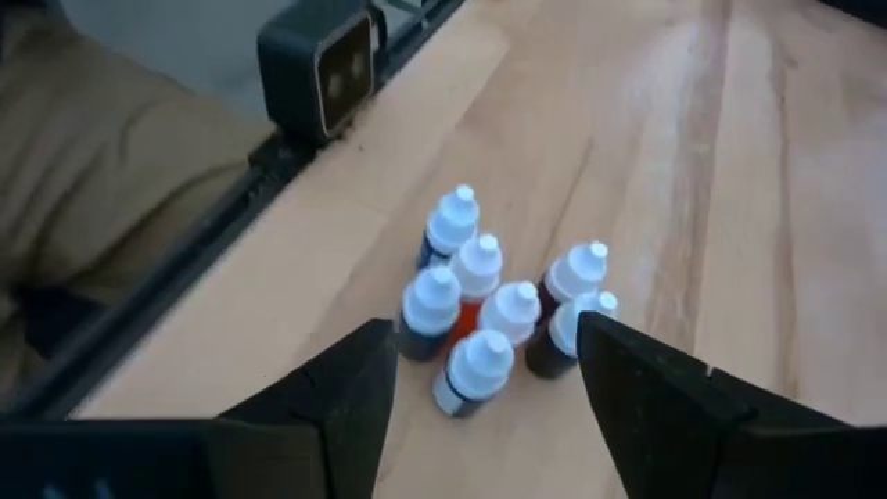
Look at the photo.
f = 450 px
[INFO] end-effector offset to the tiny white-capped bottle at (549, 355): 2.5 cm to the right; 3.3 cm down; 3.8 cm forward
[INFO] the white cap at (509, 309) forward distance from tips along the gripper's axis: 2.6 cm
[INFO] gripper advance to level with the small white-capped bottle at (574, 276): 4.1 cm
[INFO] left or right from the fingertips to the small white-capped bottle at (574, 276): right
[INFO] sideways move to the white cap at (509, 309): 0.9 cm to the right
